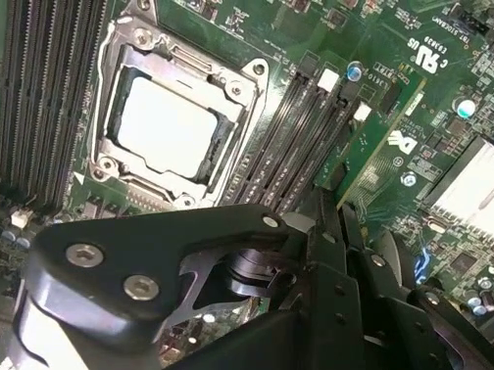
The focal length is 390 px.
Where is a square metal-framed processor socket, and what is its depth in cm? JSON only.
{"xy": [177, 115], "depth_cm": 18.7}
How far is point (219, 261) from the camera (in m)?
0.113
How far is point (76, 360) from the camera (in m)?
0.069
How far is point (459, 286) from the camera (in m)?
0.242
